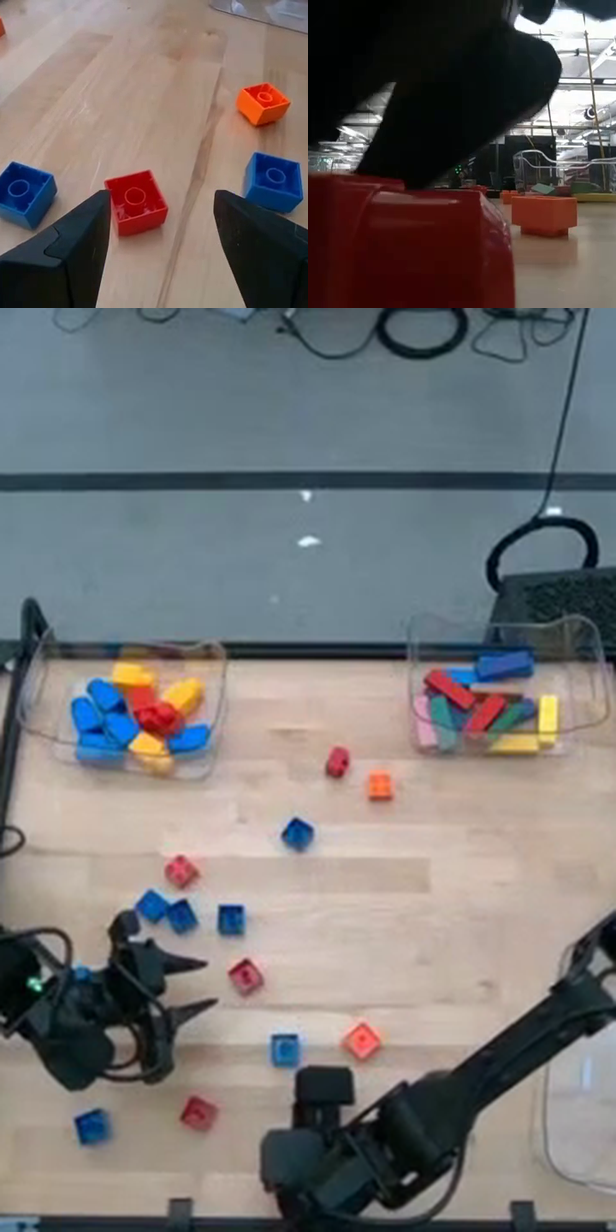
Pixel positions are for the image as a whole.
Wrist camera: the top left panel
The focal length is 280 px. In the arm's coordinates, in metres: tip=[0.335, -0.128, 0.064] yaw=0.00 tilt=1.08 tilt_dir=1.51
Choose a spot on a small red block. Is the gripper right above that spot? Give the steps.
Small red block: pixel (136, 203)
Where the gripper would land: (139, 273)
Offset right in the picture ≈ -0.003 m
Offset up in the picture ≈ 0.042 m
Picture right, in the arm's axes = (cos(yaw), sin(yaw)) = (cos(0.00), sin(0.00)) = (1.000, 0.000)
Picture up, in the arm's axes = (-sin(yaw), cos(yaw)) = (0.000, 1.000)
Move = offset right × picture right + offset up × picture up = -0.003 × (1.000, 0.000) + 0.042 × (0.000, 1.000) = (-0.003, 0.042) m
Goal = tip + move = (0.335, -0.128) + (-0.003, 0.042) = (0.332, -0.086) m
Distance to move = √((-0.003)² + 0.042²) = 0.042 m
Lined up (within 0.02 m)? 0.042 ≥ 0.02, so no
